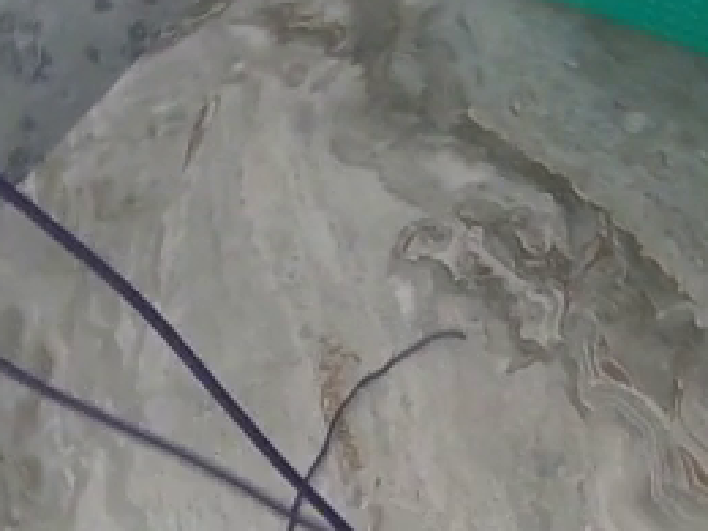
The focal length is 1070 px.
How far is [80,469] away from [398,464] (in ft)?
0.565

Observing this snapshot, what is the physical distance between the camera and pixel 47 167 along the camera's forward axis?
2.193ft

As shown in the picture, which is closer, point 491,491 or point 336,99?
point 491,491

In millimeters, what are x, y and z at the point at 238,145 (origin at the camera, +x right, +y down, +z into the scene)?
(-58, -60, 566)

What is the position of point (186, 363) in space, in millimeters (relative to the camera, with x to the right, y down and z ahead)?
(-74, 45, 486)

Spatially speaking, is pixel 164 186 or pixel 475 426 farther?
pixel 164 186

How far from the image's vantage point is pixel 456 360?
1.309ft

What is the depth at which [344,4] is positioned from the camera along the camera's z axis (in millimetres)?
589

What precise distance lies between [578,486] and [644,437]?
0.087 feet

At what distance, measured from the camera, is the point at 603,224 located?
39.7 cm

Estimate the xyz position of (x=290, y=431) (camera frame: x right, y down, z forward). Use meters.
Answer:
(-0.025, 0.067, 0.427)

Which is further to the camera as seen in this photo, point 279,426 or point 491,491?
point 279,426

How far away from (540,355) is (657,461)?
0.217ft

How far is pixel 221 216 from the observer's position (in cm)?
53.8

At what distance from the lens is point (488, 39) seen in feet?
1.646

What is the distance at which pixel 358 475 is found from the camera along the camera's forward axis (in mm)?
394

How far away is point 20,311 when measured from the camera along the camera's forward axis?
0.592m

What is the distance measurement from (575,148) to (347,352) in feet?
0.407

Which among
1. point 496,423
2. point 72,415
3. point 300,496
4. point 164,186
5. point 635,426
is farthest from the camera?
point 164,186

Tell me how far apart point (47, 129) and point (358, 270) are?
0.361m

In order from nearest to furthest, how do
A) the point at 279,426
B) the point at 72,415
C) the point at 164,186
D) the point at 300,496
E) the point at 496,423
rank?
the point at 496,423 → the point at 300,496 → the point at 279,426 → the point at 72,415 → the point at 164,186

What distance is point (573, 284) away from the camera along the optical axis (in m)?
0.388

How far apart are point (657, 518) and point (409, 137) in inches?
9.19
